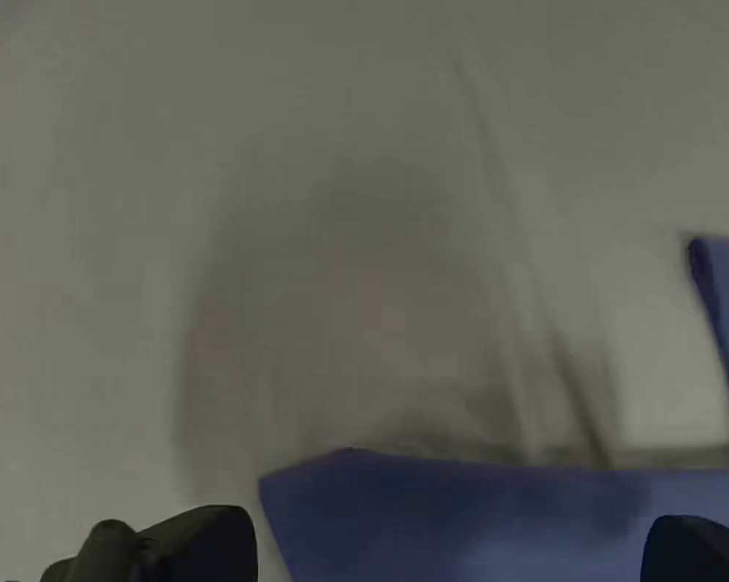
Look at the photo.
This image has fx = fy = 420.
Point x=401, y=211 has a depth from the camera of 15.0 cm.
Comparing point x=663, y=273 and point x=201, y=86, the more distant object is point x=201, y=86.
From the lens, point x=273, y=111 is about 17.5 cm away.
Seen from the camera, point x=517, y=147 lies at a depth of 16.1 cm.
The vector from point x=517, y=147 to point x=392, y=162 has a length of 5.4 cm.
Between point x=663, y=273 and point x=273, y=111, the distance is 17.8 cm.
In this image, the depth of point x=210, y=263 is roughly 14.6 cm.
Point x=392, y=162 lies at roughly 15.9 cm from the camera.
